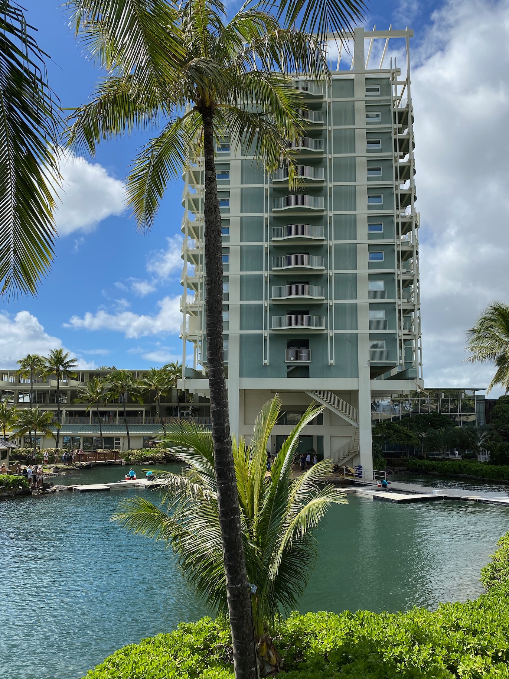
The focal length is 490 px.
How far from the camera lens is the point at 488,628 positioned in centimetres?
664

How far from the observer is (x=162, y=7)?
11.8ft

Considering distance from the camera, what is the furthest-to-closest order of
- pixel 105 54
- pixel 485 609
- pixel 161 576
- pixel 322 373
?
pixel 322 373 → pixel 161 576 → pixel 485 609 → pixel 105 54

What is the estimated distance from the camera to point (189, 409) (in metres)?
67.6

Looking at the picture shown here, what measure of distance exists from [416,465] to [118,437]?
112 feet

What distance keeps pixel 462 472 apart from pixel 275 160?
34.2m

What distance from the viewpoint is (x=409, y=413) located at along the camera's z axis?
52254 millimetres

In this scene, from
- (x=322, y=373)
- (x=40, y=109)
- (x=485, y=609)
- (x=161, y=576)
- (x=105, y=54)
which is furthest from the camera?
(x=322, y=373)

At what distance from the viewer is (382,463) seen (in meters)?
34.8

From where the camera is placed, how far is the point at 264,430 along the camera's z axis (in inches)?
286

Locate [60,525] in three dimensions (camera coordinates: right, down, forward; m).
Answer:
(-8.20, 7.86, 20.59)

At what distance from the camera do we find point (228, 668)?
6.45 meters

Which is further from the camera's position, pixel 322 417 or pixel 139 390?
pixel 139 390

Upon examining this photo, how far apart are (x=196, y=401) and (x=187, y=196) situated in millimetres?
35657

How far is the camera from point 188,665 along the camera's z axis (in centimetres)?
634

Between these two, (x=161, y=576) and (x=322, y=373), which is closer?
(x=161, y=576)

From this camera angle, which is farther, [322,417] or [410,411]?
[410,411]

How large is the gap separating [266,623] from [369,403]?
93.4 feet

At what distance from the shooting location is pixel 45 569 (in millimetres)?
14463

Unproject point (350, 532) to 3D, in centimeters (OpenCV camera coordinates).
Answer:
(374, 753, 1918)

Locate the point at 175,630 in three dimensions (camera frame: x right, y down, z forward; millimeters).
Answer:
(-1554, 5747, 9617)

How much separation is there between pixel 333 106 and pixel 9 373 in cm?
5752

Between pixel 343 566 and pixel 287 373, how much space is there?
22.5 m
